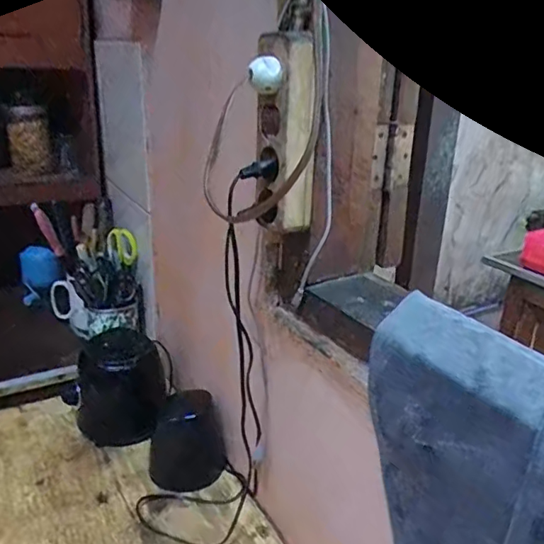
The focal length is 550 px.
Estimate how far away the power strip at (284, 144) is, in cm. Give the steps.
Opposite edges: (287, 31), (283, 232)
Actual size ≈ 21.0 cm
Apparent size = √((287 - 283)² + (232 - 31)²) = 201 px
Depth = focal length · actual size / apparent size = 550 · 21.0 / 201 = 57.5 cm
